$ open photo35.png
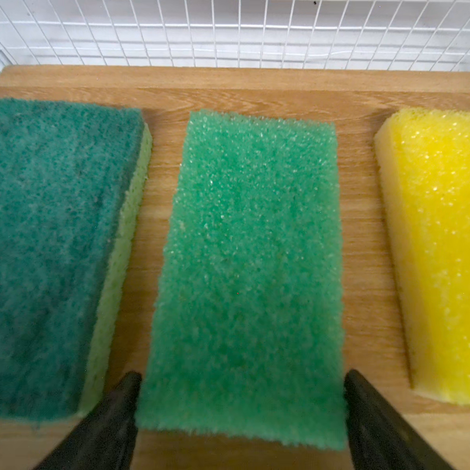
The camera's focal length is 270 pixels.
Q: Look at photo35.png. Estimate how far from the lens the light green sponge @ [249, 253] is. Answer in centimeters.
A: 10.1 cm.
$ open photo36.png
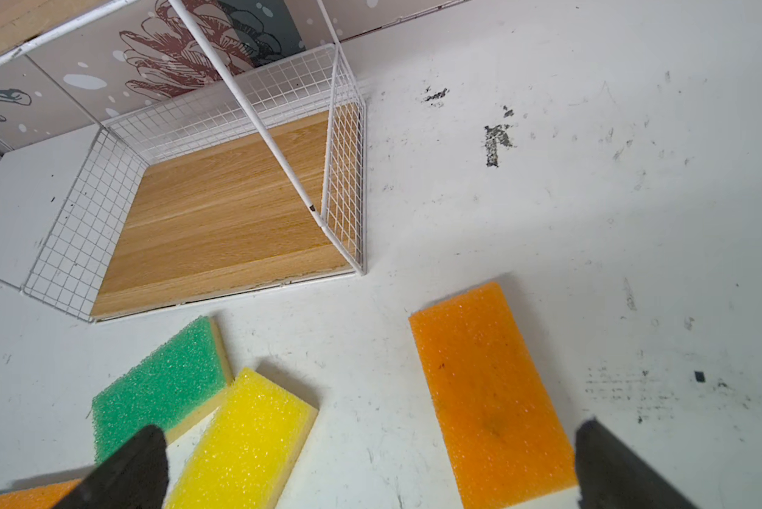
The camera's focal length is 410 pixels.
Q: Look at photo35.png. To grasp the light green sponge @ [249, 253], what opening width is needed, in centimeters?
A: 6.6 cm.
